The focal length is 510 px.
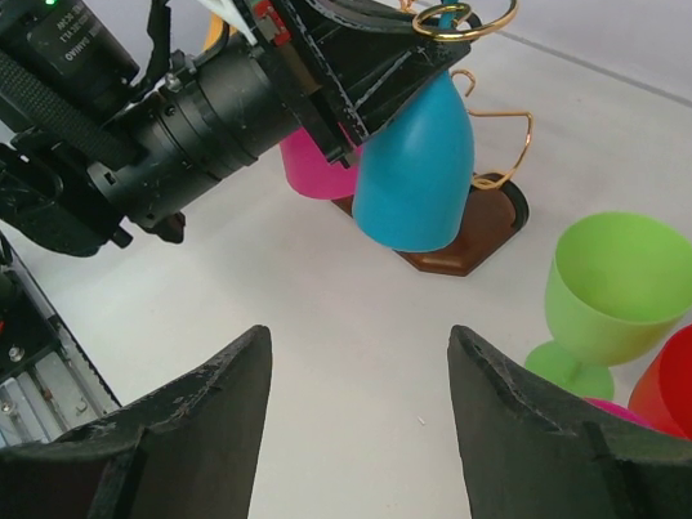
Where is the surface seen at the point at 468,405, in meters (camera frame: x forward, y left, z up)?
(0.120, -0.030, -0.035)

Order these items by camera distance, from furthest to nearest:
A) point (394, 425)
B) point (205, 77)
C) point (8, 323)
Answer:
point (8, 323) → point (394, 425) → point (205, 77)

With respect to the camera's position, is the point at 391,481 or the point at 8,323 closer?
the point at 391,481

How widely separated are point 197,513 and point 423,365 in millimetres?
381

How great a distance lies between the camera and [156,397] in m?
0.09

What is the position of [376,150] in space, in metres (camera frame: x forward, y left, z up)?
(0.310, -0.019, 0.067)

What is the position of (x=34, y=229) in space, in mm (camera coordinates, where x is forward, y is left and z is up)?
(287, 174, 16)

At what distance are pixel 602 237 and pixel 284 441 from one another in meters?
0.29

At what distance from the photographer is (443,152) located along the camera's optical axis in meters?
0.30

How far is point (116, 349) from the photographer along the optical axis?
496mm

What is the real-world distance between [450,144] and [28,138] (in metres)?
0.22

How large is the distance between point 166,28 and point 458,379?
20.8 cm

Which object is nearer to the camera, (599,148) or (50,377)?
(50,377)

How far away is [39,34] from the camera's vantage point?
0.21 m

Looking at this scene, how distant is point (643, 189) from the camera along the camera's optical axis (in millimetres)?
540

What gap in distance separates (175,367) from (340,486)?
194 millimetres

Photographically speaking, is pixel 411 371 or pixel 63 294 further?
pixel 63 294

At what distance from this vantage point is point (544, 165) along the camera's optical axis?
0.58 metres

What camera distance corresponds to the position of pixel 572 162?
1.898ft

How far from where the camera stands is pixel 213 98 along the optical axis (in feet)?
0.81

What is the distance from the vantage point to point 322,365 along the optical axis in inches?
18.05

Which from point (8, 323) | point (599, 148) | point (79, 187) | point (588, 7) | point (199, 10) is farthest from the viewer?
point (199, 10)

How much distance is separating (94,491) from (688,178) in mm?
648
